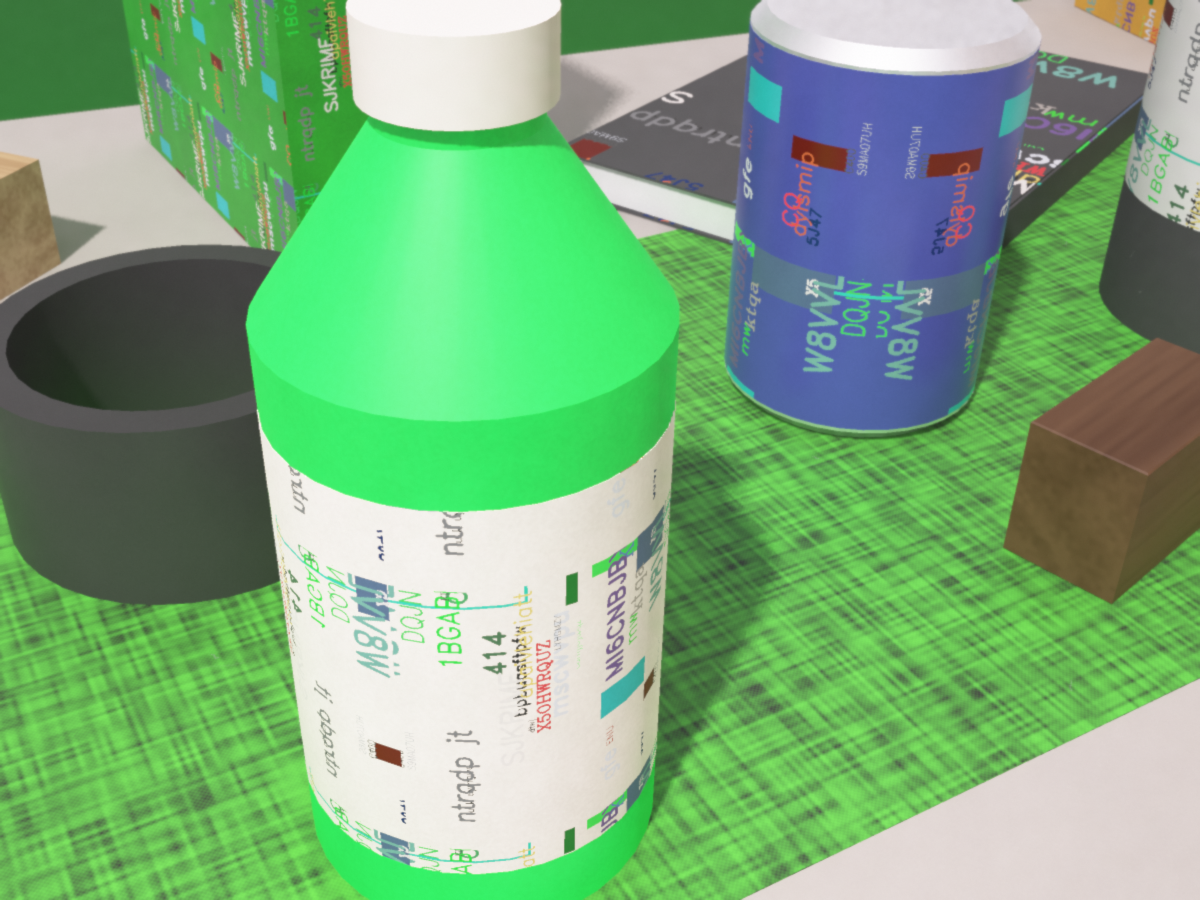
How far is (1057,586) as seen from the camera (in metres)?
0.343

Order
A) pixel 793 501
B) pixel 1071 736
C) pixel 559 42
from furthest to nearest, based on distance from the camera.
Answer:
pixel 793 501 → pixel 1071 736 → pixel 559 42

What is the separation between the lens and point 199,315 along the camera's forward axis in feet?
1.261

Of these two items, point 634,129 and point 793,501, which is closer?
point 793,501

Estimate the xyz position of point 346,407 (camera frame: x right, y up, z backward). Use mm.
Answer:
(-36, 6, -200)

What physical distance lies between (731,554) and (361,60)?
0.188 meters

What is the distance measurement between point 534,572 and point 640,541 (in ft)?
0.071

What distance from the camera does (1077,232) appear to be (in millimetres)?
513

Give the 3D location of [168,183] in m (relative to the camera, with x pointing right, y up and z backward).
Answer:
(-0.163, 0.101, -0.536)

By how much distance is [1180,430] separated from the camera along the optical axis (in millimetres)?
332

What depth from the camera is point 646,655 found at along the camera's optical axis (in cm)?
24.6

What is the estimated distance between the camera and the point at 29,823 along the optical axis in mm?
276

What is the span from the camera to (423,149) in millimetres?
198

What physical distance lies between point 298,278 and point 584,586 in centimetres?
6.4

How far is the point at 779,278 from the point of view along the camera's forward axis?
378 mm

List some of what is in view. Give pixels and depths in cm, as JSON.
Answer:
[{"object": "block", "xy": [1113, 474], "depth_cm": 32.3}]

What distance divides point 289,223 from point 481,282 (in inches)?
10.50

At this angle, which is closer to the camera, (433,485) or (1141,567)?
(433,485)
